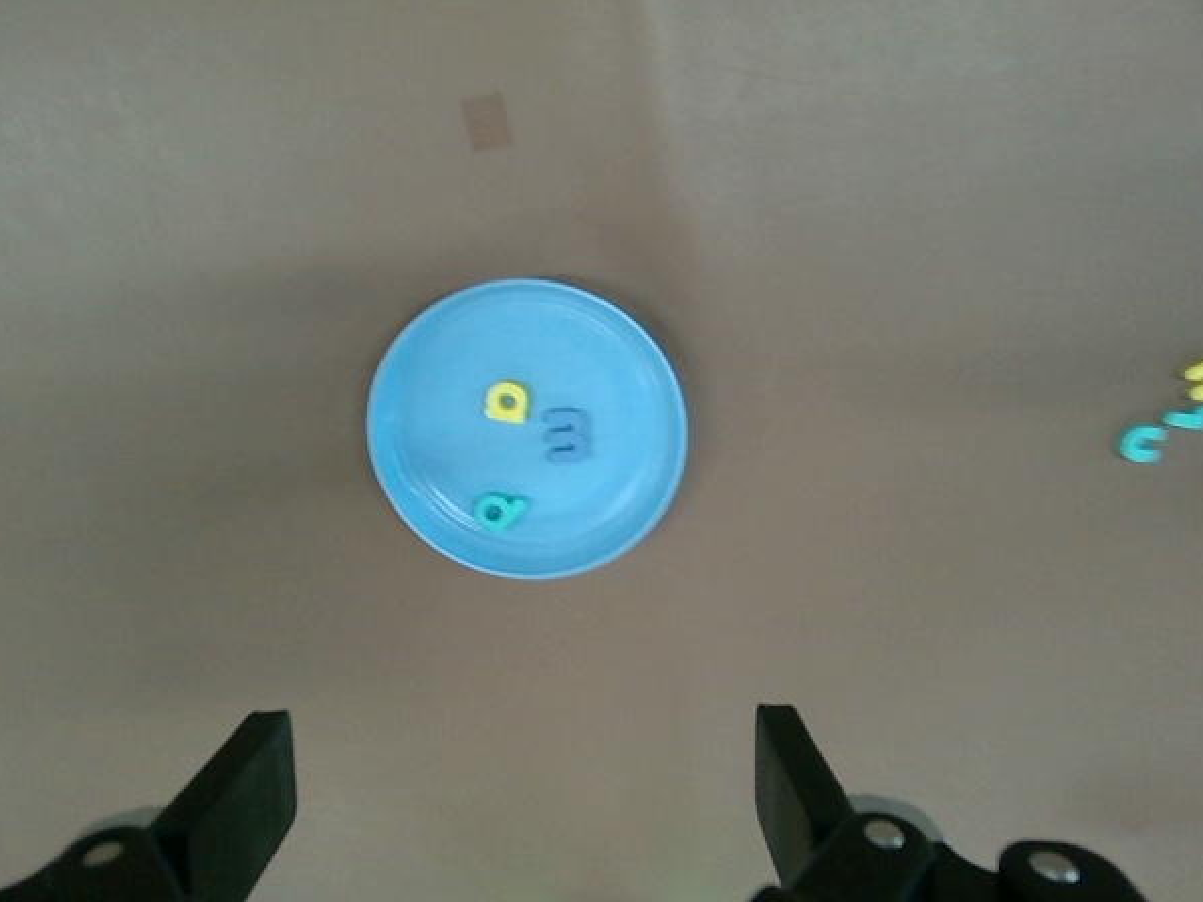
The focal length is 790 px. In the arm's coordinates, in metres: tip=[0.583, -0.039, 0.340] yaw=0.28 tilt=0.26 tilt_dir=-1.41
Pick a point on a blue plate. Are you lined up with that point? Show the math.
Blue plate: pixel (430, 368)
Where the gripper would land: (575, 338)
Gap right in the image: about -0.091 m
Gap up in the image: about -0.016 m
Image right, in the arm's axes = (cos(yaw), sin(yaw)) = (cos(0.28), sin(0.28)) = (0.961, 0.276)
Image up, in the arm's axes = (-sin(yaw), cos(yaw)) = (-0.276, 0.961)
Move = gap right * image right + gap up * image up = -0.091 * (0.961, 0.276) + (-0.016) * (-0.276, 0.961) = (-0.083, -0.040) m
Target = tip + move = (0.583, -0.039) + (-0.083, -0.040) = (0.500, -0.079) m
Distance to move = sqrt((-0.083)^2 + (-0.040)^2) = 0.092 m
Lined up (within 0.02 m)? 0.092 >= 0.02, so no
